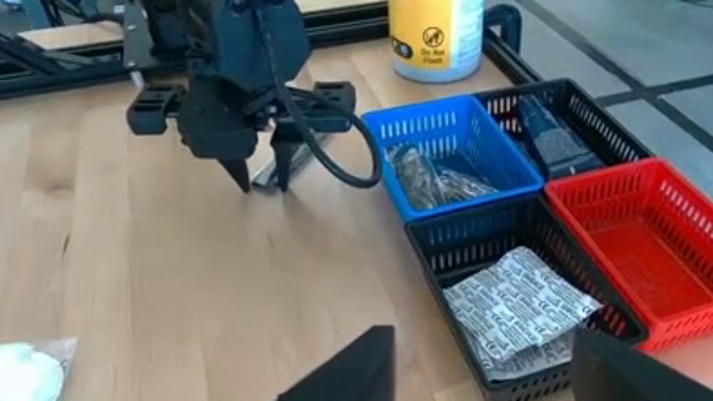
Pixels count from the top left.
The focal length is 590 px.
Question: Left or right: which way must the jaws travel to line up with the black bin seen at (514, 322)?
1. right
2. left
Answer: 1. right

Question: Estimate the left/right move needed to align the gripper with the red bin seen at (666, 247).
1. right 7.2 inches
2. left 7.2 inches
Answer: 1. right 7.2 inches

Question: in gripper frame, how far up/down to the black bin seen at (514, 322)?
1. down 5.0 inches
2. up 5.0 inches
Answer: 1. down 5.0 inches

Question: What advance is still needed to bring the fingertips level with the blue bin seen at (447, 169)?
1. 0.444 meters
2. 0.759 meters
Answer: 1. 0.444 meters

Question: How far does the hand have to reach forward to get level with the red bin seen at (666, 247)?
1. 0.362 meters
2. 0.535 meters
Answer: 1. 0.362 meters

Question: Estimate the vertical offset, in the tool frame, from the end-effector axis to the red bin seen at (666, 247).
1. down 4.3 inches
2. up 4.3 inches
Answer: 1. down 4.3 inches

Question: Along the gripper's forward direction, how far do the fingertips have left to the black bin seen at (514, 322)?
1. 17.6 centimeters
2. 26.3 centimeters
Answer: 2. 26.3 centimeters

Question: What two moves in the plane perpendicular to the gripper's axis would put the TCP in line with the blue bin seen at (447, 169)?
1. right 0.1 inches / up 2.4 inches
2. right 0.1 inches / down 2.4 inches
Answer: 2. right 0.1 inches / down 2.4 inches

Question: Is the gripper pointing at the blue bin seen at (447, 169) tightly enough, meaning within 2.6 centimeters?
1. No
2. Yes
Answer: 1. No

